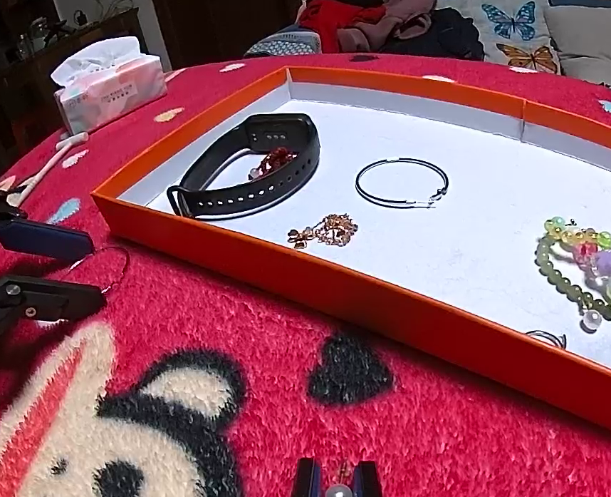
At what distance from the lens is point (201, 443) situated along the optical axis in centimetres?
13.2

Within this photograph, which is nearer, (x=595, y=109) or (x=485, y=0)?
(x=595, y=109)

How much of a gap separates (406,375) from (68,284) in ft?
0.510

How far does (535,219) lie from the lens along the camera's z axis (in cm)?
19.6

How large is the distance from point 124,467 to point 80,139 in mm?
400

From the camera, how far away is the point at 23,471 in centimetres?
13.2

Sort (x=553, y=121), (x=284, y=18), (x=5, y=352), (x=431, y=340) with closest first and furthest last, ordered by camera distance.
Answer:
(x=431, y=340) → (x=5, y=352) → (x=553, y=121) → (x=284, y=18)

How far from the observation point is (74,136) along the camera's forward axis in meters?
0.427

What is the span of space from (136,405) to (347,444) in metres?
0.082

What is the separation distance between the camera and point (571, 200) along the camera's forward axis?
0.207 meters

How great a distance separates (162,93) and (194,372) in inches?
16.38

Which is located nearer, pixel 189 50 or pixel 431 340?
pixel 431 340

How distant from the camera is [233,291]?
0.618 feet

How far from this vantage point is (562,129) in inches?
9.34

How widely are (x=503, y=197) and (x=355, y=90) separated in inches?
5.90

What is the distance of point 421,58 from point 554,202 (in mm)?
290

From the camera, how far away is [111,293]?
0.205m

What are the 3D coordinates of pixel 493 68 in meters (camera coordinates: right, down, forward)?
(0.184, -0.196, 0.395)

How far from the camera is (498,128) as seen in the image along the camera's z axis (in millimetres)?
264

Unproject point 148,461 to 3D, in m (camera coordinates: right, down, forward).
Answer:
(-0.055, 0.069, 0.129)

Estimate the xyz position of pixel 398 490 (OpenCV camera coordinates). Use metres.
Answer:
(0.027, 0.070, 0.111)

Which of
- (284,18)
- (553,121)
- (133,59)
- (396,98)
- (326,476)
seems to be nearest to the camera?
(326,476)

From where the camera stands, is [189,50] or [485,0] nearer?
[485,0]
